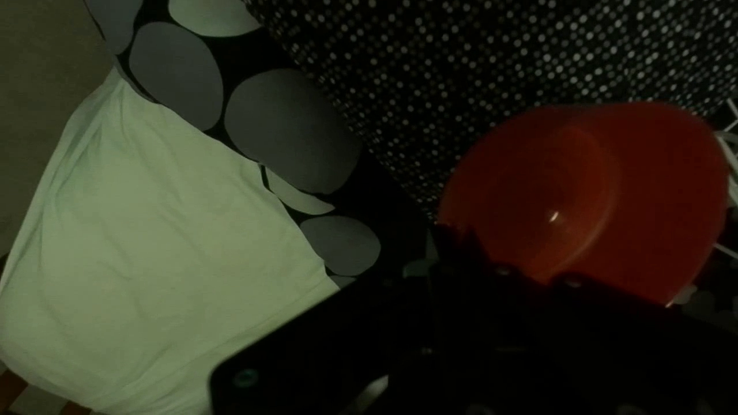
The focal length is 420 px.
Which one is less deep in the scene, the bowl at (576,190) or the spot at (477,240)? The spot at (477,240) sits closer.
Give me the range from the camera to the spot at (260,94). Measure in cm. Around 36.4 cm.
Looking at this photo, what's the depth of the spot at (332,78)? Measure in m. That's 0.295 m.
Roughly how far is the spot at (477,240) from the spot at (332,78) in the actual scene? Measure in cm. That's roughly 18.6 cm.
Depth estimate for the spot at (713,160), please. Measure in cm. That's 16.7 cm.
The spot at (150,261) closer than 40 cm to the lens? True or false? False.
